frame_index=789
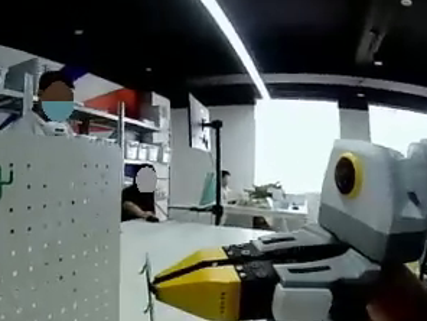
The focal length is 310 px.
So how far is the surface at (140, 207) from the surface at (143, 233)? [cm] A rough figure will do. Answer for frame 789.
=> about 100 centimetres
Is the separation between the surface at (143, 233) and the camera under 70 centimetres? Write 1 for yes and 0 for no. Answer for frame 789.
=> 0
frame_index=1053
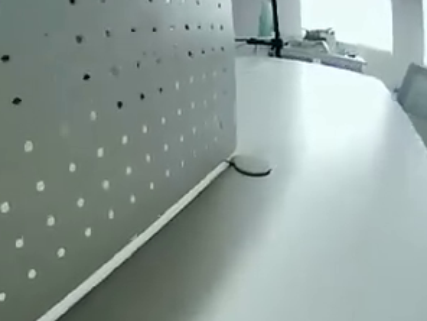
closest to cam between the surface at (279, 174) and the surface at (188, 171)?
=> the surface at (188, 171)
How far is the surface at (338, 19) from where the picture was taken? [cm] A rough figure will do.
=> about 459 centimetres
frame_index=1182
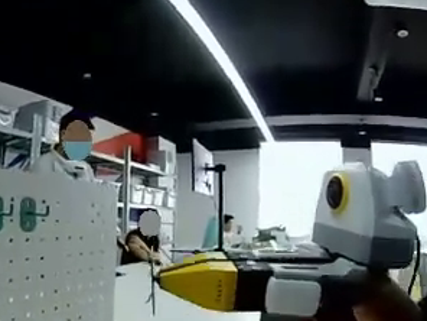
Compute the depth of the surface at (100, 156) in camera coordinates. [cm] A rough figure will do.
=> about 338 centimetres
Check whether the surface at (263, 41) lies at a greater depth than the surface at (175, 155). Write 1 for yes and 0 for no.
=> 0
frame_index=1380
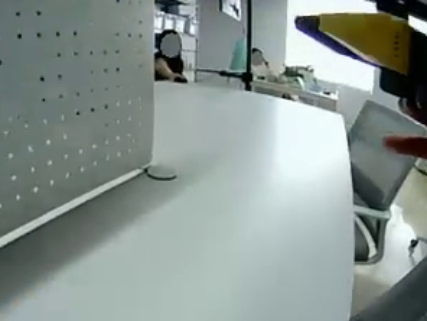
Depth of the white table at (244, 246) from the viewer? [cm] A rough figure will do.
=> about 35 centimetres
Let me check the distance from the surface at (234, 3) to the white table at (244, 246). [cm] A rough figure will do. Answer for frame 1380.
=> about 210 centimetres
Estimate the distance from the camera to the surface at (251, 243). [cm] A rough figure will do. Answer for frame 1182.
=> about 372 centimetres
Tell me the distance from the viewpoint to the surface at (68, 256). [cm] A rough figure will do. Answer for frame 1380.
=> about 28 centimetres
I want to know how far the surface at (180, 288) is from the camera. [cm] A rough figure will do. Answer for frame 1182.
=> about 17 centimetres
